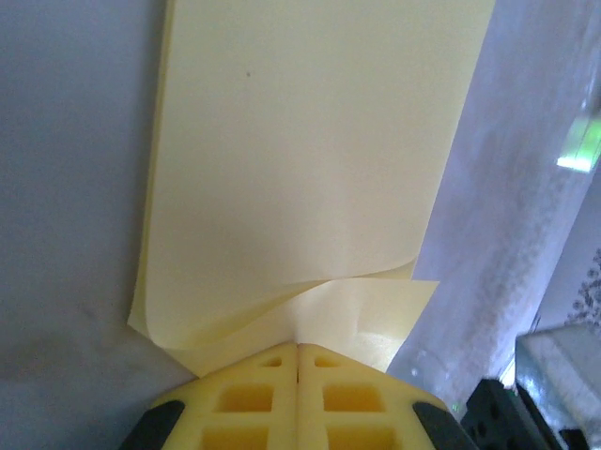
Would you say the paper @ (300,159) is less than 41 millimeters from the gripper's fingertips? No
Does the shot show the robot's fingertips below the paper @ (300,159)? Yes
